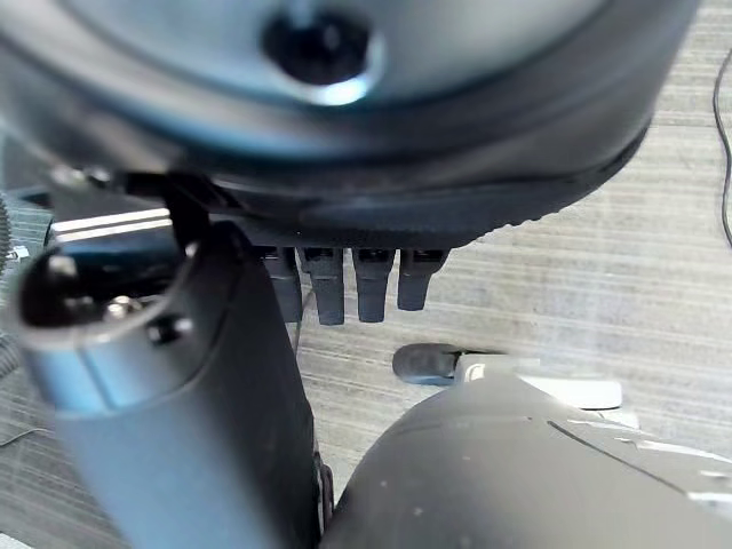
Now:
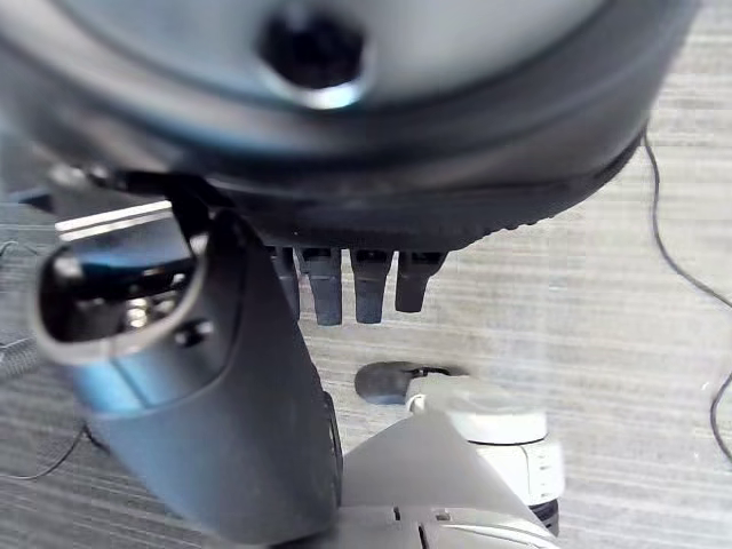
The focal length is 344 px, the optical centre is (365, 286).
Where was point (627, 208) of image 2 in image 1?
[693, 193]
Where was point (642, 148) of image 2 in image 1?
[712, 130]
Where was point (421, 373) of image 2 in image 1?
[463, 355]
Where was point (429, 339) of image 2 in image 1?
[471, 322]
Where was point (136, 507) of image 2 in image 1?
hidden
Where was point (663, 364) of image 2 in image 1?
[722, 358]
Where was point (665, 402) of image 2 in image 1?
[720, 397]
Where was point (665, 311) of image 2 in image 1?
[728, 303]
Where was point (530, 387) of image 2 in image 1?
[576, 375]
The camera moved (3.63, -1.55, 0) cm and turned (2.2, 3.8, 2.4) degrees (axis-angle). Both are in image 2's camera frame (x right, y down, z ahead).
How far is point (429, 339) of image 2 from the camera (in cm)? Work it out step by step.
Match in image 1: (471, 322)
Lens distortion: small
Corrected for the turn = (471, 322) rotated by (-2.2, -3.8, -2.4) degrees = (449, 331)
Shift in x = 449 - 429 = 20 px
Pixels from centre = 449 - 365 = 84 px
Depth = (focal length * move right - pixels from centre * move ahead) / shift = (344 * 3.63 - 84 * 0) / 20 = (1248.72 - 0) / 20 = 1248.72 / 20 = 62.4 cm
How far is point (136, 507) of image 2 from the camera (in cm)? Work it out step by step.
Match in image 1: hidden, so can't triangulate
Depth by eye: about 80.2 cm
